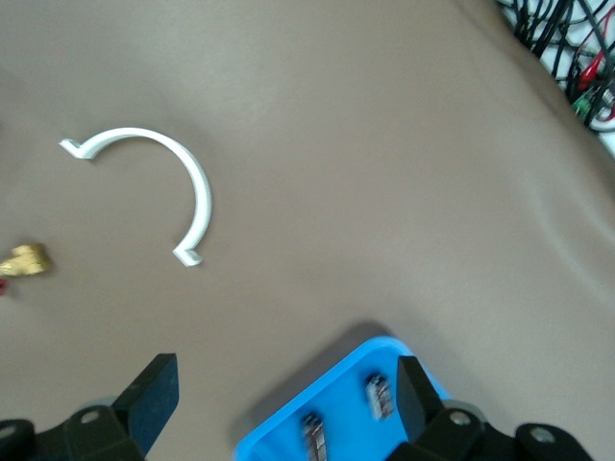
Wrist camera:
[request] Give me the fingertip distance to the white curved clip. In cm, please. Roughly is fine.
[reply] 31
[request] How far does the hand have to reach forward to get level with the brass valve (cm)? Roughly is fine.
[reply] 27
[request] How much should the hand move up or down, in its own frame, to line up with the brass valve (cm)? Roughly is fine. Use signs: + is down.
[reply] -1
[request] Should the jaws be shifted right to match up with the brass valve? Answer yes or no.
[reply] No.
